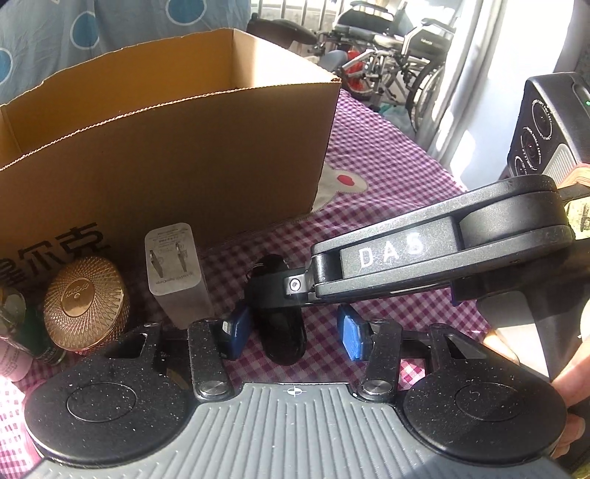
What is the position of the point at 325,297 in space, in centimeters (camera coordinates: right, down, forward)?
(0.9, 1.8, 8.8)

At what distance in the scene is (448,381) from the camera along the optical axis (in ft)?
0.188

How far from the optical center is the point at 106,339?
10.3cm

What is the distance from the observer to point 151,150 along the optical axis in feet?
0.366

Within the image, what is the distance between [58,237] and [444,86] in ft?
3.929

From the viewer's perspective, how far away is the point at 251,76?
230 millimetres

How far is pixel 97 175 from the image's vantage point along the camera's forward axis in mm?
105

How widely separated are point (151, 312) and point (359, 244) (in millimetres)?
135

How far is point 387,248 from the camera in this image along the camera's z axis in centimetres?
7.3

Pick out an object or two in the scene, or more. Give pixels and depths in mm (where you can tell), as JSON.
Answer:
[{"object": "green bottle", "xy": [22, 324]}, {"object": "white charger", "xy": [177, 273], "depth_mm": 121}, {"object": "gold ribbed lid", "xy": [83, 302], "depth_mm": 105}, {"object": "open cardboard box", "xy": [166, 147], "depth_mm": 115}]

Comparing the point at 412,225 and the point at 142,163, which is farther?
the point at 142,163

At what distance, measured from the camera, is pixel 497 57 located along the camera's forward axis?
0.599 m

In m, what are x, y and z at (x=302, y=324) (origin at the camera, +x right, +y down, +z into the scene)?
(0.003, 0.042, 0.138)

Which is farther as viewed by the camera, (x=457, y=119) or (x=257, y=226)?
(x=457, y=119)

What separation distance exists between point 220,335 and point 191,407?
45mm

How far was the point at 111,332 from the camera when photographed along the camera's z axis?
10.5 centimetres

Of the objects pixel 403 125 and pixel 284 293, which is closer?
pixel 284 293

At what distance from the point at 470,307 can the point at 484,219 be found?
0.161 meters
